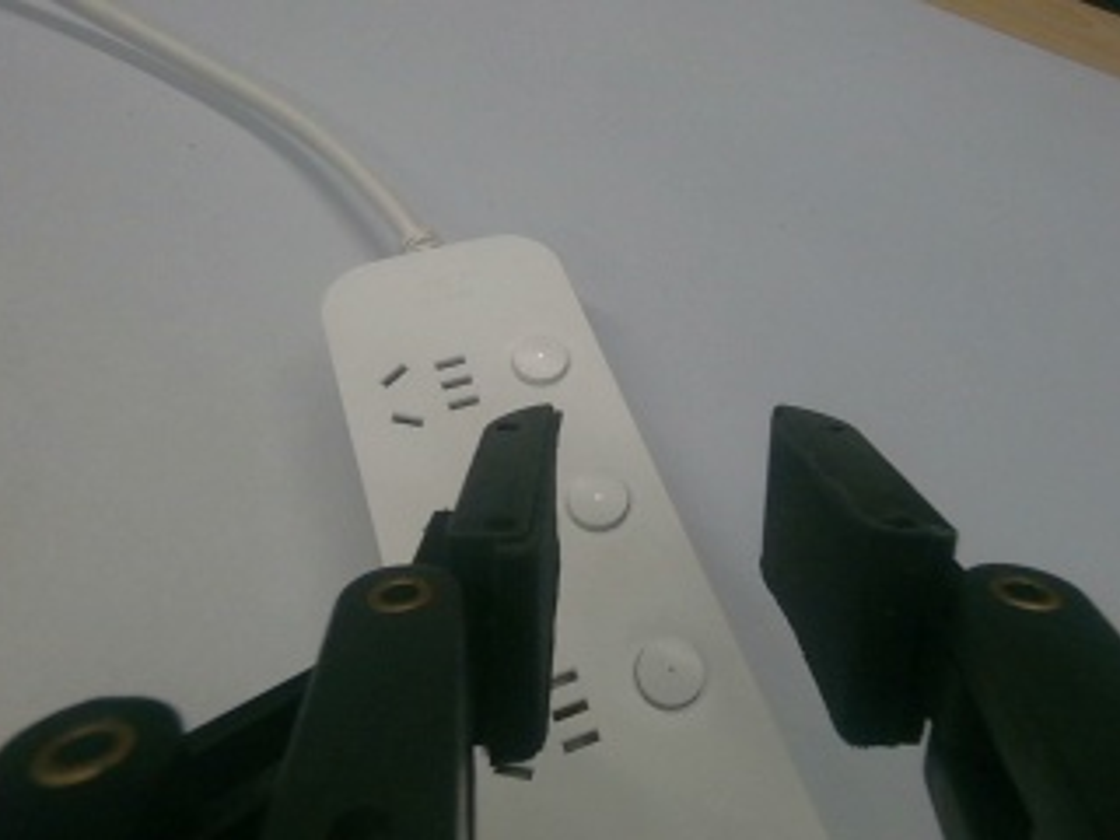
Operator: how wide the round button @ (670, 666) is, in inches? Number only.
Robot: 0.6
